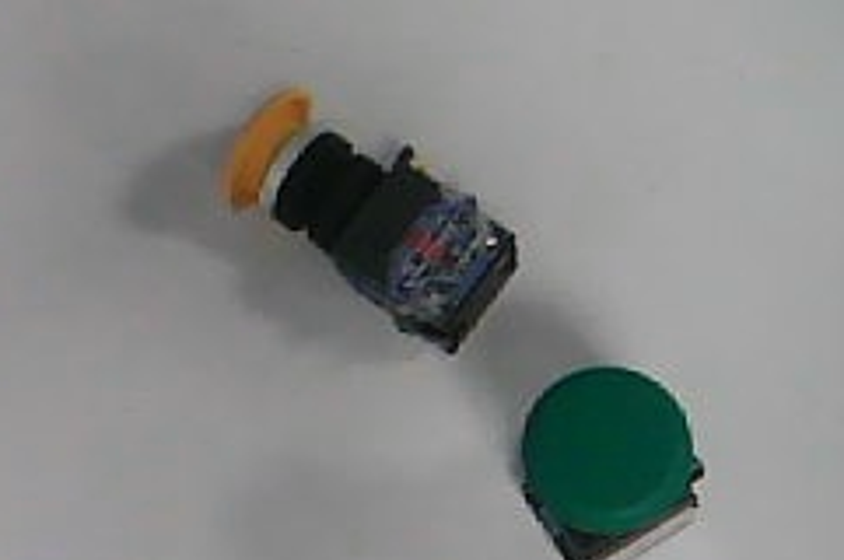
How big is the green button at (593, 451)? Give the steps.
Physical size ≈ 3.7 cm
Opposite edges: (523, 451), (691, 451)
Size in pixels = 691 - 523 = 168 px
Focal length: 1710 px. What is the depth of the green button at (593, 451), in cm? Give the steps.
Distance = focal length * physical size / size in pixels = 1710 * 3.7 / 168 = 37.7 cm
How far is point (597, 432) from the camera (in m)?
0.387
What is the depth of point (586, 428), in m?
0.388
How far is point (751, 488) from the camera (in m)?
0.455
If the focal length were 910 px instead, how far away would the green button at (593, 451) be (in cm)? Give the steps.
Distance = focal length * physical size / size in pixels = 910 * 3.7 / 168 = 20.0 cm
